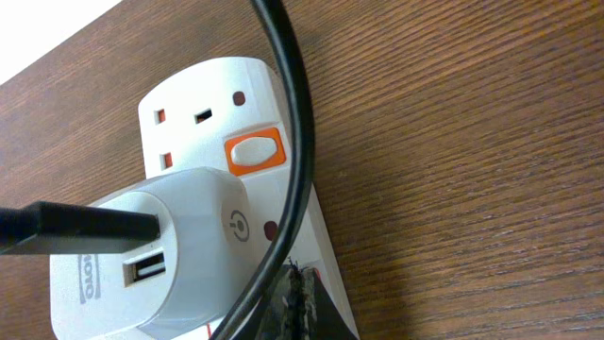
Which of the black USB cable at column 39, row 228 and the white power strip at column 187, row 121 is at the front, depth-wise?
black USB cable
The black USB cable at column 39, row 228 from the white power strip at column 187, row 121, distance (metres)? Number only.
0.088
